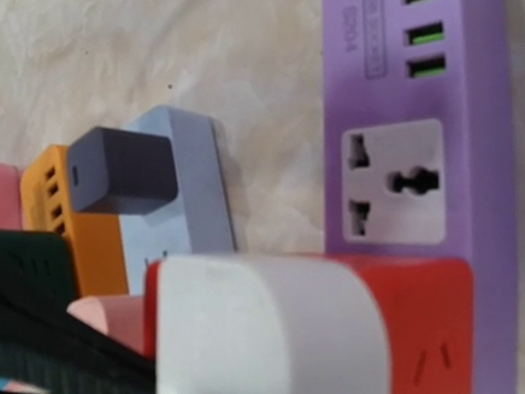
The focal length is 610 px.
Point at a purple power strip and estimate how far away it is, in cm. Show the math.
Location: (417, 47)
Endpoints: (327, 185), (514, 181)
Size in pixels = √((514 - 327)² + (185 - 181)²) = 187 px
Physical size ≈ 5.6 cm
Depth = focal length · physical size / size in pixels = 610 · 5.6 / 187 = 18.3 cm
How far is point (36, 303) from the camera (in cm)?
13.0
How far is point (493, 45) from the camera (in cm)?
17.0
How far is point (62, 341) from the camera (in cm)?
12.3
